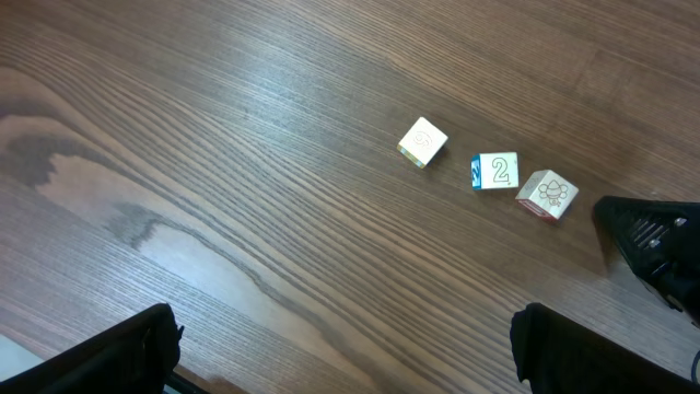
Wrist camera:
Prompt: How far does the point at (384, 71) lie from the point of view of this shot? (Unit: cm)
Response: 33.0 cm

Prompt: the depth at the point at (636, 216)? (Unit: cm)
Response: 26.9 cm

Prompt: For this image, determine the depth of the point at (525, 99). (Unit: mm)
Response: 321 mm

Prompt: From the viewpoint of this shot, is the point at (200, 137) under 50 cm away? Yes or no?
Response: yes

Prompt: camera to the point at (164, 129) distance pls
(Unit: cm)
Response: 34.5 cm

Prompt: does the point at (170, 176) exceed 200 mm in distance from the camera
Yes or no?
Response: yes

